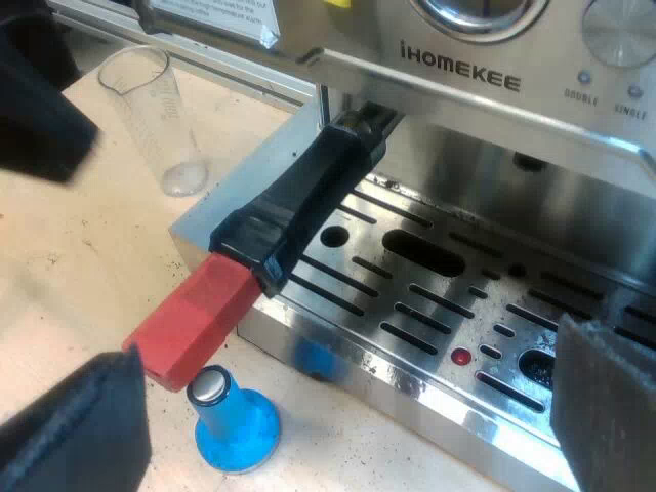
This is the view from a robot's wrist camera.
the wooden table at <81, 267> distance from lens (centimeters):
49.0
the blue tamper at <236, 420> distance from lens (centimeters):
35.1
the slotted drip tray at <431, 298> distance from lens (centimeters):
37.2
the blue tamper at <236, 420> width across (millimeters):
47
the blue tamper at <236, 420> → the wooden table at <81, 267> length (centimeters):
21.6
